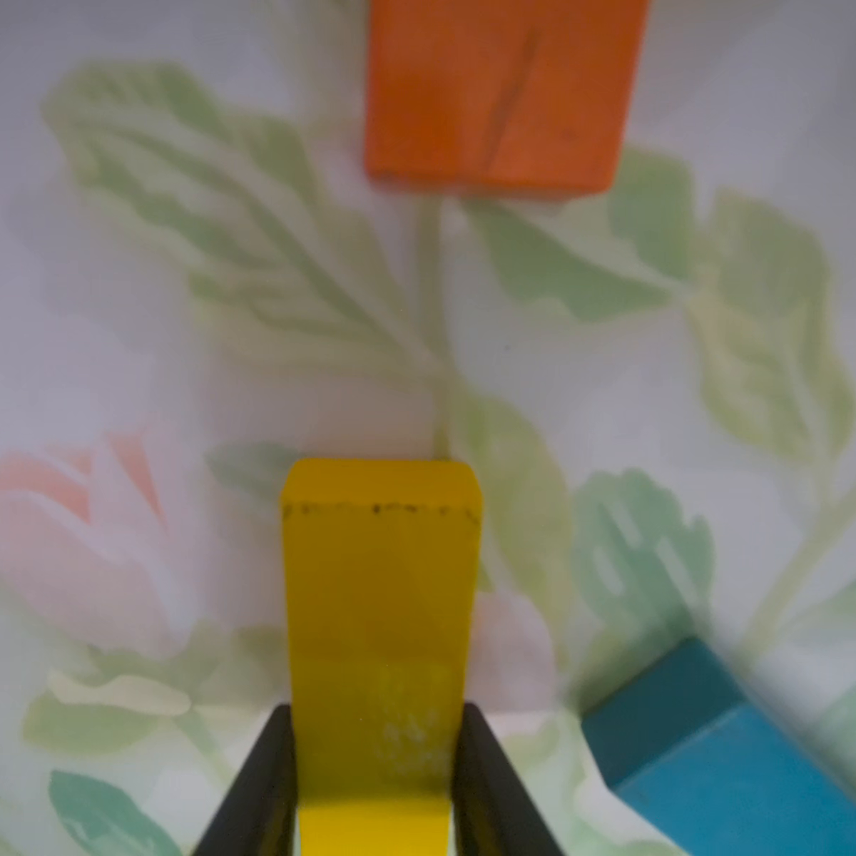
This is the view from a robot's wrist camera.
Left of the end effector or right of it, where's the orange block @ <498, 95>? right
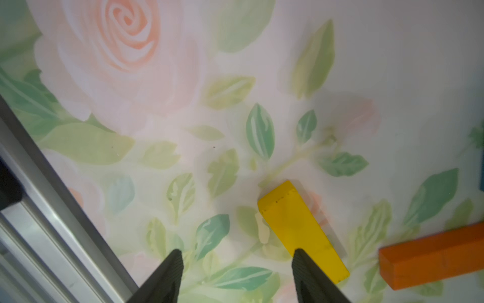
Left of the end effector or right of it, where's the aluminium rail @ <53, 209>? left
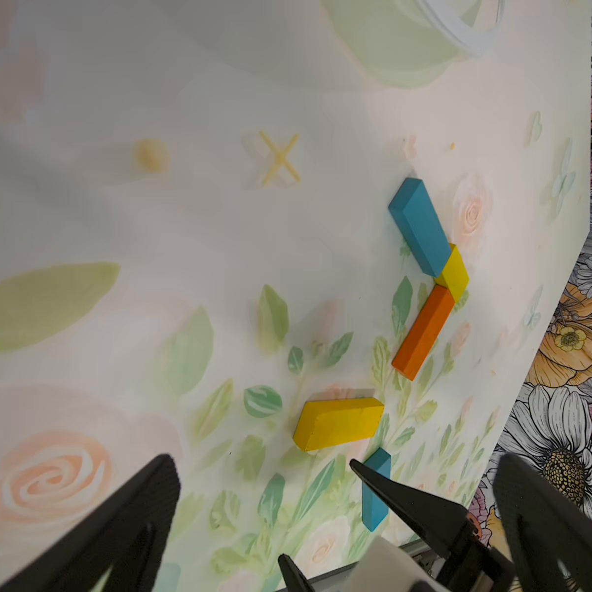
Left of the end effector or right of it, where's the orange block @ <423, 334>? right
